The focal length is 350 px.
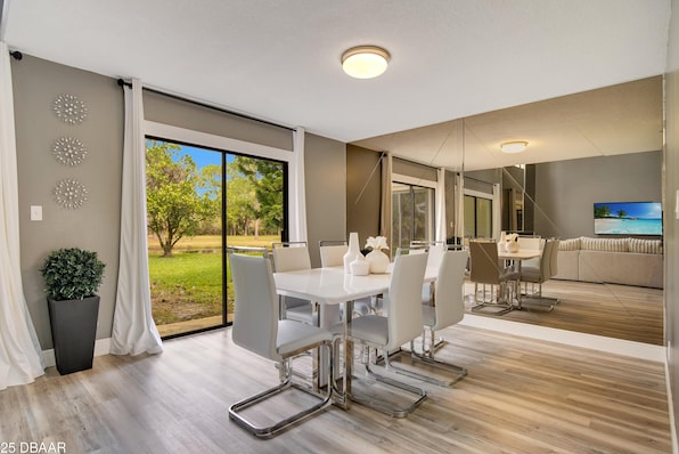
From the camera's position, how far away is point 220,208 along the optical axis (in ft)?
13.2

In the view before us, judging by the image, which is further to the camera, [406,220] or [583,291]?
[406,220]

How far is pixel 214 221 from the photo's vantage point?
4237mm

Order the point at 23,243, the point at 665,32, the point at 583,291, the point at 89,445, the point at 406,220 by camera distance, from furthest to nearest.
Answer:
the point at 406,220 → the point at 583,291 → the point at 23,243 → the point at 665,32 → the point at 89,445

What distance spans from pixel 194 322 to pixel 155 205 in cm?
159

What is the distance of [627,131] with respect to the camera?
10.1 feet

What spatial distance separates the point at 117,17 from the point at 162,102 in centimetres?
132

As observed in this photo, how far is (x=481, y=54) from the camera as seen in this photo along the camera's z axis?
2.65 m

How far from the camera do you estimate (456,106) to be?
3810 millimetres

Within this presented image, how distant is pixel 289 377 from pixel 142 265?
177 centimetres

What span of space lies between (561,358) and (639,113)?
2.25 meters

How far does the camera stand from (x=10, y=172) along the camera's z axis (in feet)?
8.50

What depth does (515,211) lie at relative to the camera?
3.61m

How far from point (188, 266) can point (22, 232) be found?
1975mm

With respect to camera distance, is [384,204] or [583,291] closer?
[583,291]

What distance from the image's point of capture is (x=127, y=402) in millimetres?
2251

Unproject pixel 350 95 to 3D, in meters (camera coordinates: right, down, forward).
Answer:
(0.11, -1.34, 3.55)

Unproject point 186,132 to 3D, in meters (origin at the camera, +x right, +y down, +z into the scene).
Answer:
(-1.60, -0.98, 3.64)

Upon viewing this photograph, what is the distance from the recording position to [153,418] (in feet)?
6.78

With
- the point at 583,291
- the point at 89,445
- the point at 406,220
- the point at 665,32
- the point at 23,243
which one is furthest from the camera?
the point at 406,220

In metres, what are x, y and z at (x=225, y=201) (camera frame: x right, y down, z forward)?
(-1.31, -0.29, 3.99)

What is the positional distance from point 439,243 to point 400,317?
2332 millimetres

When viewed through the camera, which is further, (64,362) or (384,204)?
(384,204)
